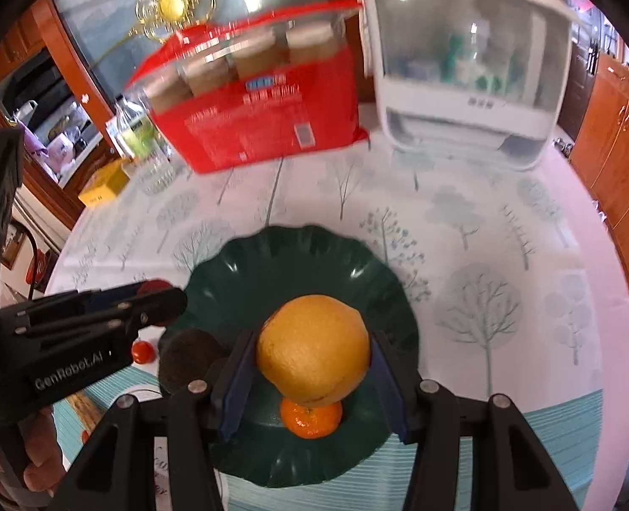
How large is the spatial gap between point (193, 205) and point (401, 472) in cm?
41.8

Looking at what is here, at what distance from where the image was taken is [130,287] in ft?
0.47

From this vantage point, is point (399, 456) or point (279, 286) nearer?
point (399, 456)

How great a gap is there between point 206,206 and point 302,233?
180 mm

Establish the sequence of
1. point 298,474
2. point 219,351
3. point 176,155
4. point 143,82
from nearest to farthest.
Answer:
point 298,474
point 219,351
point 143,82
point 176,155

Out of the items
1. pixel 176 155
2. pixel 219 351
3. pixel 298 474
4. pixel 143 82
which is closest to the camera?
pixel 298 474

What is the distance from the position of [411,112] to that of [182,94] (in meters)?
0.29

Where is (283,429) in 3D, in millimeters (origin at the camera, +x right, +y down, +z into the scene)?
(-25, 142, 175)

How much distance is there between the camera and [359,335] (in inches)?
4.25

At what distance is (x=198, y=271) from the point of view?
0.26 meters

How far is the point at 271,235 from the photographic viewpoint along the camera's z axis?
260mm

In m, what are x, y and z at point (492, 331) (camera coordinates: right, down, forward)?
(0.162, 0.066, 0.186)

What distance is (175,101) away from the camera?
0.856 ft

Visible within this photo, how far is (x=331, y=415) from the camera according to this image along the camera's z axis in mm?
152

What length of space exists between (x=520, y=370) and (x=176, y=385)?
29.8cm

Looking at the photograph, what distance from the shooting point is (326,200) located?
30.5cm

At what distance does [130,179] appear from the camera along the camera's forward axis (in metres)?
0.49

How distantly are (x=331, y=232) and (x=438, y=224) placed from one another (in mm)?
119

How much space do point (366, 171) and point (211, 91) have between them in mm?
226

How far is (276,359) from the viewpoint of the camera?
102 millimetres

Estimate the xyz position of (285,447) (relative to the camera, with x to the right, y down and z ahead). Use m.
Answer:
(-0.023, 0.154, 0.164)

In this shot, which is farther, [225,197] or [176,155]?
[176,155]

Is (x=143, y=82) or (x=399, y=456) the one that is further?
(x=143, y=82)
